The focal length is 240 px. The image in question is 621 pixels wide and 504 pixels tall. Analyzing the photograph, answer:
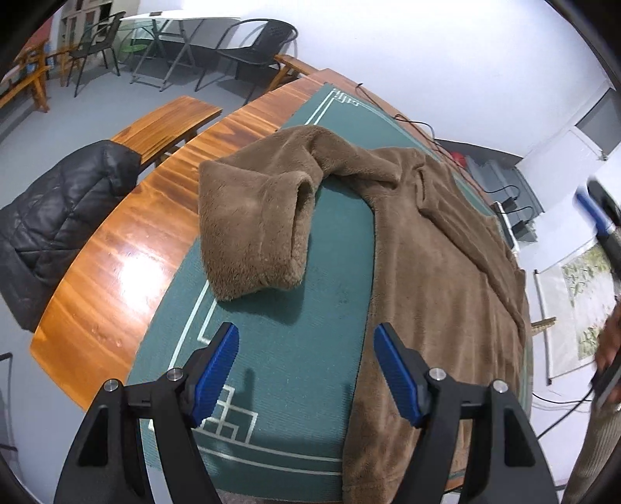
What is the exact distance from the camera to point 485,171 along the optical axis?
1.654 meters

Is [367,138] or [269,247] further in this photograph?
[367,138]

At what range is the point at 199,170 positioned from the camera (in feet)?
0.671

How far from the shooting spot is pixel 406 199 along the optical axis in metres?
0.334

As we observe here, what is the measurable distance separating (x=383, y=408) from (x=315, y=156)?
0.274 metres

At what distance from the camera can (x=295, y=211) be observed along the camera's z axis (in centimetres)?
18.3

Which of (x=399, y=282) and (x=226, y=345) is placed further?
(x=399, y=282)

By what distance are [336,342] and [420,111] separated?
216.7 cm

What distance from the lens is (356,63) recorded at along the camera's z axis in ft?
4.536

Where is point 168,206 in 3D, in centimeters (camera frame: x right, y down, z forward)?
(-12.9, -5.4, 19.3)

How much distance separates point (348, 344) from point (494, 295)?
0.368 m

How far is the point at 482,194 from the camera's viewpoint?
2.242 ft

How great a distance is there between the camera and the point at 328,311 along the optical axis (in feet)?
0.703

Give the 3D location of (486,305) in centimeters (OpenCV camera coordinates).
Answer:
(31.5, 7.4, 32.0)

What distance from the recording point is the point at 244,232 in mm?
165

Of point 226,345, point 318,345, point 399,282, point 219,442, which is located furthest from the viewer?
point 399,282

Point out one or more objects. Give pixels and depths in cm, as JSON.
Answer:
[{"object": "wooden bench", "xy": [171, 120], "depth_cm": 61.8}, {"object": "long wooden table", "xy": [128, 248], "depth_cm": 16.1}]

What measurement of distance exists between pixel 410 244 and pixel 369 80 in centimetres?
194.2
